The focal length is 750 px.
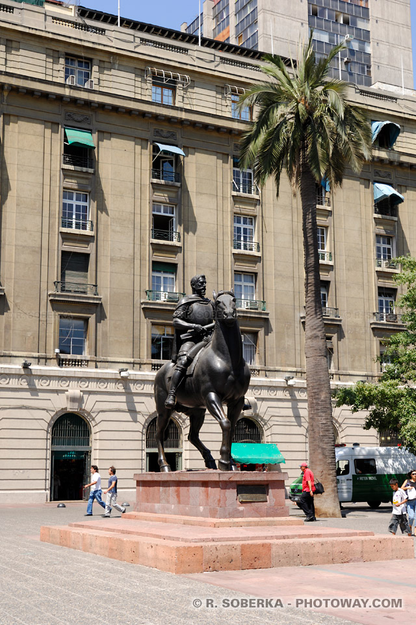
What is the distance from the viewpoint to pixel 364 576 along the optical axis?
10.4 meters

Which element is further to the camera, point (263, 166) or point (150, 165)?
point (150, 165)

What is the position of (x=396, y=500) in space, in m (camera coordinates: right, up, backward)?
(5.13, -5.13, -20.34)

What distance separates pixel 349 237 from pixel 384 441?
40.8 feet

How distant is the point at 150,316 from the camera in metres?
38.8

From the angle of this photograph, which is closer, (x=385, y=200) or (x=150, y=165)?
(x=150, y=165)

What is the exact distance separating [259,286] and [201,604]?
34.3 m

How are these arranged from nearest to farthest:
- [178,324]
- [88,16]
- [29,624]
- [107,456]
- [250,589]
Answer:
[29,624], [250,589], [178,324], [107,456], [88,16]

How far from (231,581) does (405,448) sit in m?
23.7

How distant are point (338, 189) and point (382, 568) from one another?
3684 centimetres

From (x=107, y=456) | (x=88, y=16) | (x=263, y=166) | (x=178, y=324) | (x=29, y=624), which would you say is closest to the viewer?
(x=29, y=624)

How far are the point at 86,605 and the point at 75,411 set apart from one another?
28.2m

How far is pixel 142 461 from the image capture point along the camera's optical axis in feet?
122

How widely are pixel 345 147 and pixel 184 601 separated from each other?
2375 cm

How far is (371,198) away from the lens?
47.2 metres

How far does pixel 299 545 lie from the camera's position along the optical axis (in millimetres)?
11469

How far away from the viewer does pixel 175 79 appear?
137 feet

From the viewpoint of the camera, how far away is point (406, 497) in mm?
20719

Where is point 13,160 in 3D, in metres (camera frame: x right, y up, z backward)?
(-9.58, 7.49, -36.84)

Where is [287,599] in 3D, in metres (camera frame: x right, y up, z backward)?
(0.93, -3.33, -8.67)

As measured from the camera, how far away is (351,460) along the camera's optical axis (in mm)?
35594

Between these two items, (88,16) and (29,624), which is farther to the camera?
(88,16)

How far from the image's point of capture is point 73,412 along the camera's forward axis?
36.2 meters
